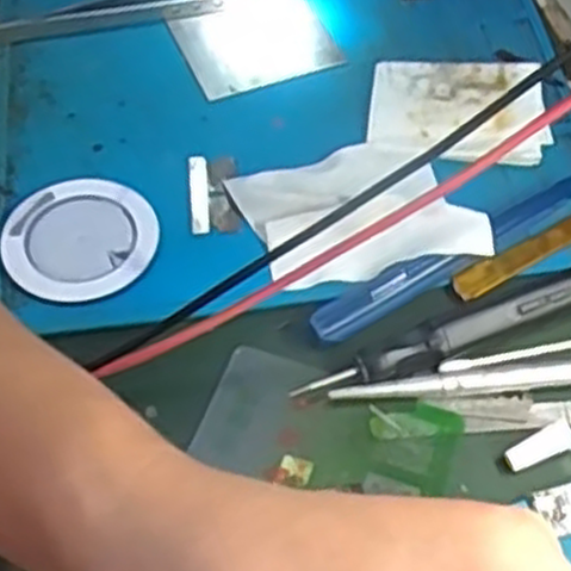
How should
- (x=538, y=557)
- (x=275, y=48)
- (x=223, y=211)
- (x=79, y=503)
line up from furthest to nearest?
(x=275, y=48)
(x=223, y=211)
(x=79, y=503)
(x=538, y=557)

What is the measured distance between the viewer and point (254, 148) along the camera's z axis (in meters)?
0.390

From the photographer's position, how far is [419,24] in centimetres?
44.0

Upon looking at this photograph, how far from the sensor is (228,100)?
410mm

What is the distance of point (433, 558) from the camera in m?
0.190

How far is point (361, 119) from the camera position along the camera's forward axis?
395 mm

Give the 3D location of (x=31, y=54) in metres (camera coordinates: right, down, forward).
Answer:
(-0.112, -0.103, 0.426)

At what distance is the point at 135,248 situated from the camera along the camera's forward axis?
1.180ft

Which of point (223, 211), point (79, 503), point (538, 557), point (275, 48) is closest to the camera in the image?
point (538, 557)

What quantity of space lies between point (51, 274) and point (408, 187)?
14.2cm

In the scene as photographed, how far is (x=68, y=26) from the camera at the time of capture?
16.94 inches

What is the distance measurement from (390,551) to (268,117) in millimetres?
244

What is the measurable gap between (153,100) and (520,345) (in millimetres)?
188

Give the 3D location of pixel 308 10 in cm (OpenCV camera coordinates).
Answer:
(1.1, -12.9, 43.8)

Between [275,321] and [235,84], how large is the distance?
12.4 cm

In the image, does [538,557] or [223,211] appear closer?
[538,557]

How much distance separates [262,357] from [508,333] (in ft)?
0.291

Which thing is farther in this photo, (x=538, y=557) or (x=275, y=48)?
(x=275, y=48)

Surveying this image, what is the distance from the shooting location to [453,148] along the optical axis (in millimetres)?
377

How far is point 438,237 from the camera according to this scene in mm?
355

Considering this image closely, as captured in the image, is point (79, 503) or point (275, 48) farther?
point (275, 48)

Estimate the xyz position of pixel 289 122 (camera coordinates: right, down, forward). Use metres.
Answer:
(0.002, -0.069, 0.397)

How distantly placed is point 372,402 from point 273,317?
5.0 cm
